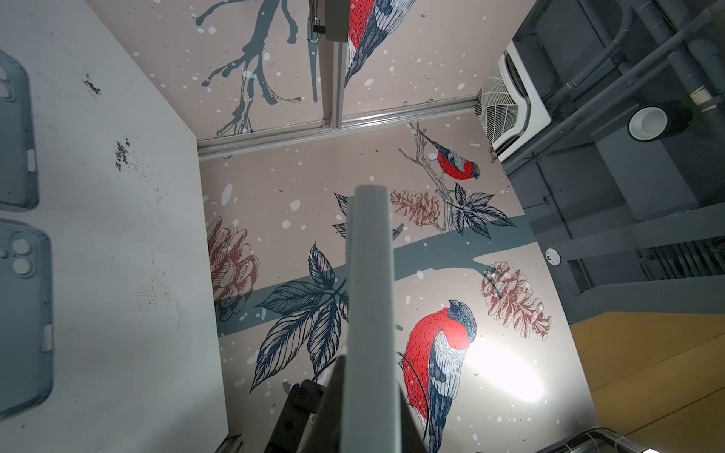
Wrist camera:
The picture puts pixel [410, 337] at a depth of 0.70 m.
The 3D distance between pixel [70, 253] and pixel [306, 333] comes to 0.50 m.
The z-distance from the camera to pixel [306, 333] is 0.68 m.
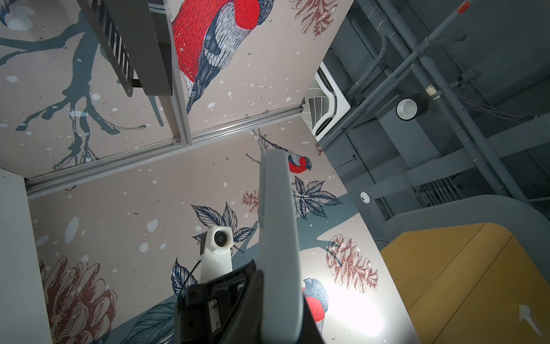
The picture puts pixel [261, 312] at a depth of 0.07 m.
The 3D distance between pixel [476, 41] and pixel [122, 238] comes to 2.85 m.
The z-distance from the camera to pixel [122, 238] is 0.57 m.
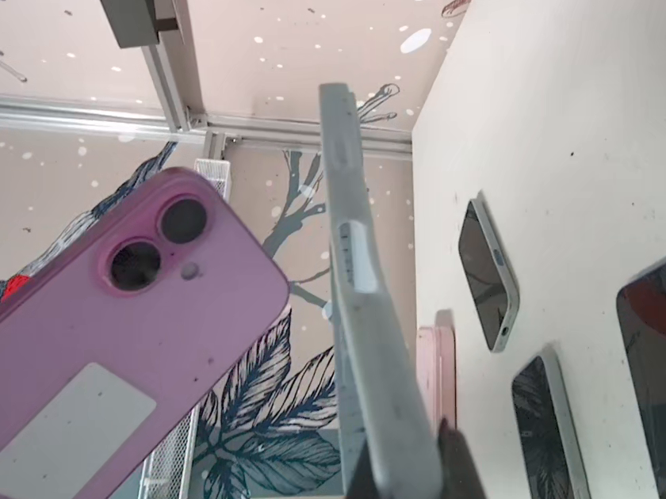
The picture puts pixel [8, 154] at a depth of 0.96 m.
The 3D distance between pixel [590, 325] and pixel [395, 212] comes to 0.64 m.
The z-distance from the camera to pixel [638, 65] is 0.30 m.
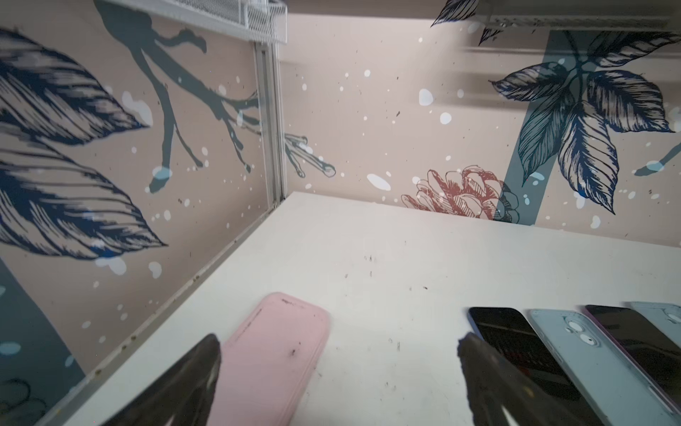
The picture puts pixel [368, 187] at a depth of 0.62 m.
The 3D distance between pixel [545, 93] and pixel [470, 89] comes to 0.14 m.
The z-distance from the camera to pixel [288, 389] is 0.21 m.
